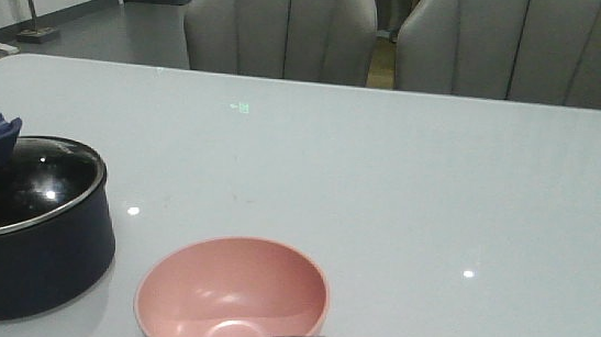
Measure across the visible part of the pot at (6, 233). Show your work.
Physical size ≈ 16.0 cm
Opposite edges: (6, 122), (6, 318)
Apparent size = 318 - 122 = 196 px
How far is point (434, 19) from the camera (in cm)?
114.9
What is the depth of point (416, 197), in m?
0.596
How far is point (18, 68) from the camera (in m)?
1.031
